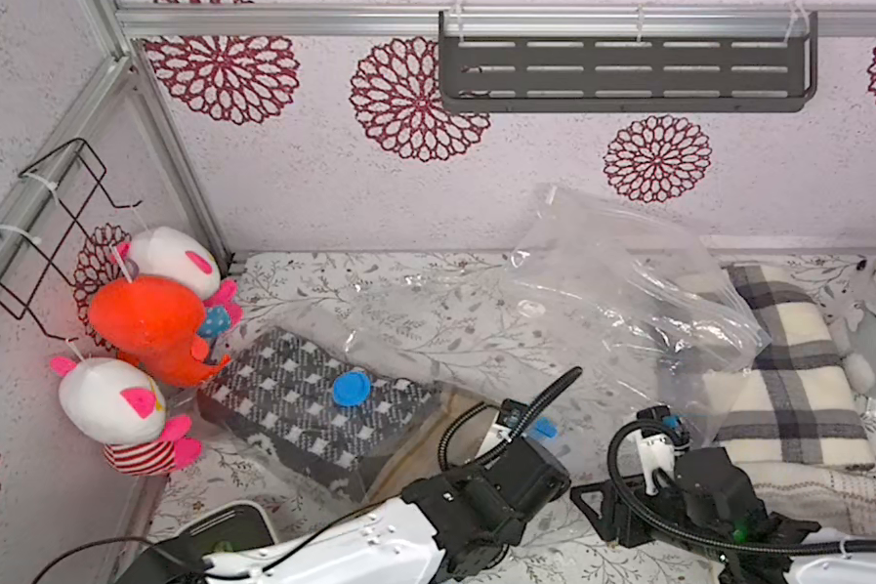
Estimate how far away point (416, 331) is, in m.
1.14
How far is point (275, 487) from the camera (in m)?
0.96
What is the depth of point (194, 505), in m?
0.95
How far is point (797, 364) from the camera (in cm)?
105.4
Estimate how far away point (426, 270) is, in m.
1.22
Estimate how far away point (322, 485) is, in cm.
93.1
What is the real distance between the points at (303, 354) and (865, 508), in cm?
77.2
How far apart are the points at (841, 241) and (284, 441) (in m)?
0.97
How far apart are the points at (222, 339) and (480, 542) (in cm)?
69.9
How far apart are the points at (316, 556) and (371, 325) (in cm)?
65.8
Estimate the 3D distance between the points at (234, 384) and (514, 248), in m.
0.43
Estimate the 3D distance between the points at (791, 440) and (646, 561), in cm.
25.6
